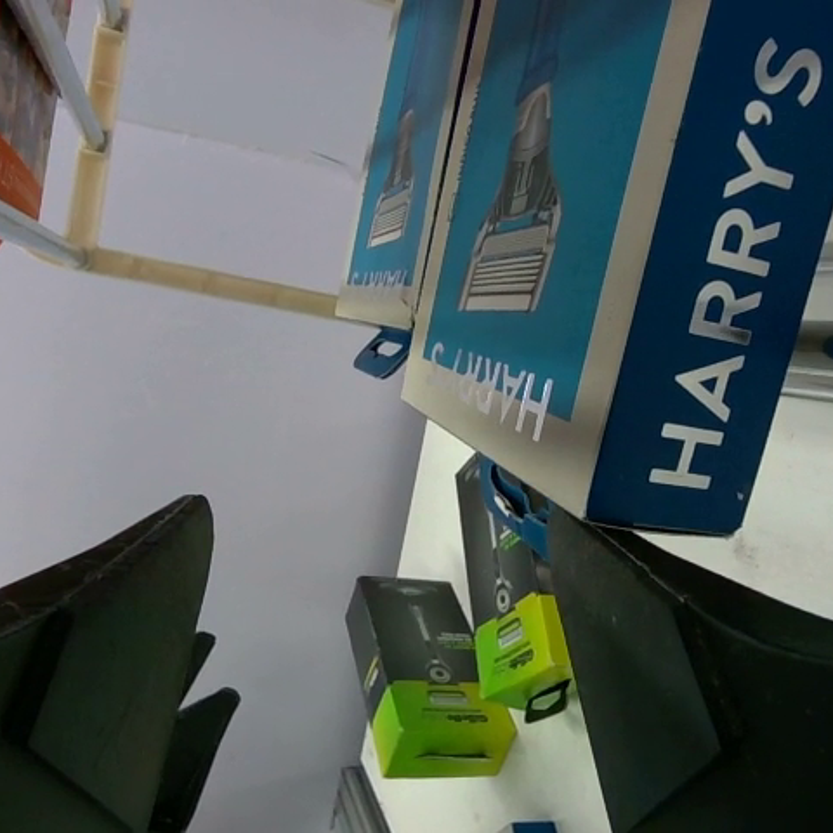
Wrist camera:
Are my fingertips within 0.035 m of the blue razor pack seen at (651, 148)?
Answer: no
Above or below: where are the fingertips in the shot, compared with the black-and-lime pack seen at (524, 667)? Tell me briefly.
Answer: The fingertips appear above the black-and-lime pack seen at (524, 667) in the shot.
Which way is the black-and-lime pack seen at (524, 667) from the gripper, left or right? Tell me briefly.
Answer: My answer: right.
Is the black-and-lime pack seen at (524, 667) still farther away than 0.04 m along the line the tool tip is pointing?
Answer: yes
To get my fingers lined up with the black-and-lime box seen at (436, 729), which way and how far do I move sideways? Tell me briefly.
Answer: Looks like 0.046 m right.
